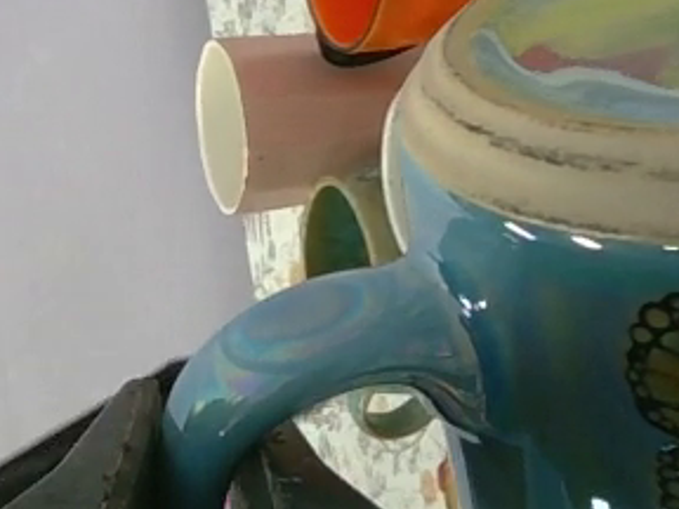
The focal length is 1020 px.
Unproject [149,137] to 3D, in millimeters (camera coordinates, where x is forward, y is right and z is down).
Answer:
(920, -175, -106)

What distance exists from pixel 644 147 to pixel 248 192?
0.355 m

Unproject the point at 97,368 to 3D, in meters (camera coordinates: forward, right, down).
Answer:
(0.887, -0.216, 0.102)

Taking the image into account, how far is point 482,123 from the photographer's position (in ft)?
0.416

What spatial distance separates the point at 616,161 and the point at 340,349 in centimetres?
3.6

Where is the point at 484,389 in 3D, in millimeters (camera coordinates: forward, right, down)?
(121, 16, 16)

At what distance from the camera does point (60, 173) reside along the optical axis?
889mm

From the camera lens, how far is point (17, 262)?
2.853 ft

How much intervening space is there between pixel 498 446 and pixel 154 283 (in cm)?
81.0

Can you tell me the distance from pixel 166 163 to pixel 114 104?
7.1 cm

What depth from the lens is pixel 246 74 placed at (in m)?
0.448

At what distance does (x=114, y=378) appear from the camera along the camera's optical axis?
2.922 feet

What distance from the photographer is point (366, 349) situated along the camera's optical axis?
0.120 metres

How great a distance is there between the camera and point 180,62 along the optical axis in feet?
3.067

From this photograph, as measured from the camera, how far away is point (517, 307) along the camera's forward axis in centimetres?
11.5

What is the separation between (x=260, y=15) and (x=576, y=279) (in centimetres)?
67.9

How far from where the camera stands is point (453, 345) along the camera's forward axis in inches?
4.80

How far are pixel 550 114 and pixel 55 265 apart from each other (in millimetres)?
806
